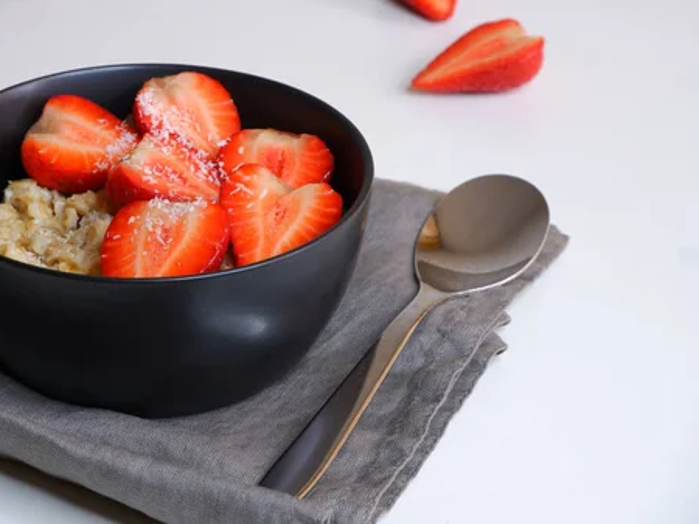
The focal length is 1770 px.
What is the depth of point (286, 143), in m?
0.56
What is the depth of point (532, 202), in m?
0.60
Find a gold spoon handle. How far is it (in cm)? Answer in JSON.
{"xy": [347, 403], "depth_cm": 51.3}
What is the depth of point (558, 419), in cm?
53.1
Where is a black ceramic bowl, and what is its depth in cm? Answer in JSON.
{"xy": [156, 313], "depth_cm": 48.1}
